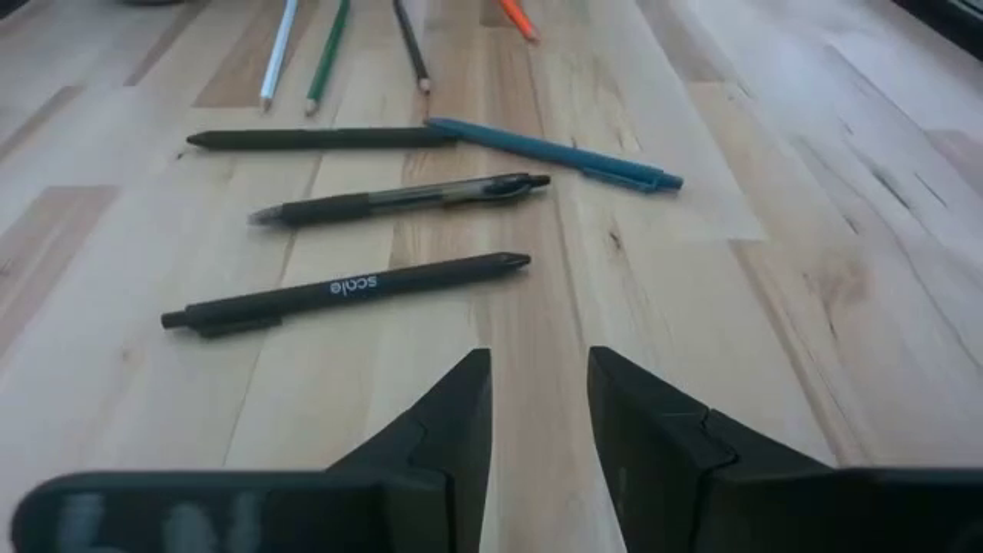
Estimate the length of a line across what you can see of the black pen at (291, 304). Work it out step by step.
True size ≈ 14.3 cm
Opposite edges: (165, 327), (525, 264)
Apparent size = sqrt((525 - 165)^2 + (327 - 264)^2) = 365 px
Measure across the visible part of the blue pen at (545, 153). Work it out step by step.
True size ≈ 14.2 cm
Opposite edges: (425, 124), (679, 187)
Apparent size = sqrt((679 - 425)^2 + (187 - 124)^2) = 262 px
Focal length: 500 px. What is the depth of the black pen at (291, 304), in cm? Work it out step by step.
Distance from the camera = focal length * true size / apparent size = 500 * 14.3 / 365 = 19.6 cm
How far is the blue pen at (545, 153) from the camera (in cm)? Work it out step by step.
Distance from the camera = focal length * true size / apparent size = 500 * 14.2 / 262 = 27.1 cm
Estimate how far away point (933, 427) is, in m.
0.172
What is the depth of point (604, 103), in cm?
30.9
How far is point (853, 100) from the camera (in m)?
0.319
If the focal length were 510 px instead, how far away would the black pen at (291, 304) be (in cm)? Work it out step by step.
Distance from the camera = focal length * true size / apparent size = 510 * 14.3 / 365 = 20.0 cm
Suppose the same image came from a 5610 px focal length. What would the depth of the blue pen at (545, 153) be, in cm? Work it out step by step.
Distance from the camera = focal length * true size / apparent size = 5610 * 14.2 / 262 = 304.1 cm
